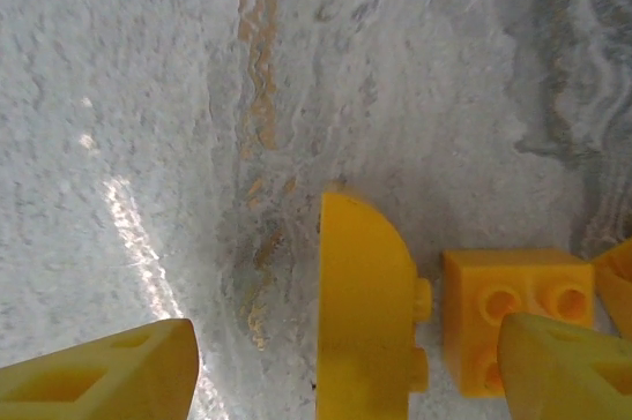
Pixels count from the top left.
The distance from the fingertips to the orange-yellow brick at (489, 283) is 3.5 cm.
